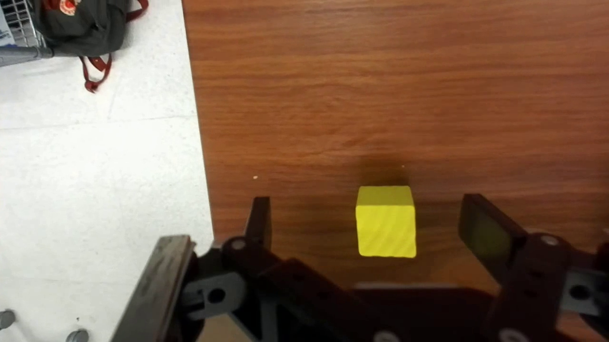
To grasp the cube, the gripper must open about 1 in.
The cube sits 7 in from the camera.
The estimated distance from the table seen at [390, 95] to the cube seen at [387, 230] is 3 in.
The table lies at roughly 8 in from the camera.
